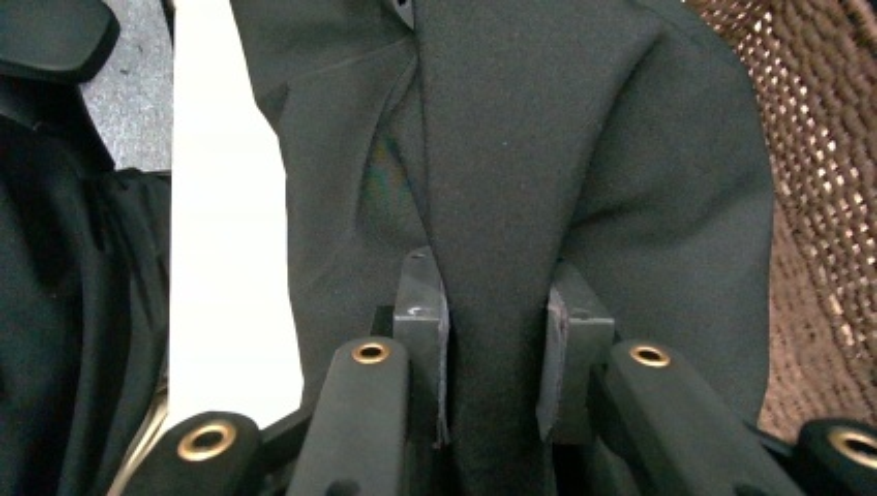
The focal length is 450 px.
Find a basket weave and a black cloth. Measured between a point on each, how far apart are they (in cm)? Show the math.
Basket weave: at (801, 40), depth ~ 35.7 cm
Black cloth: at (522, 135), depth ~ 7.7 cm
Gap across the image ~ 31.3 cm
Depth gap = 35.7 - 7.7 = 28.0 cm
Total distance = sqrt(gap across the image**2 + depth gap**2) = sqrt(31.3**2 + 28.0**2) = 42.0 cm
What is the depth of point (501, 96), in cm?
7.6
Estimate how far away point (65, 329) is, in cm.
31.5
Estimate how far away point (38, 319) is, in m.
0.307
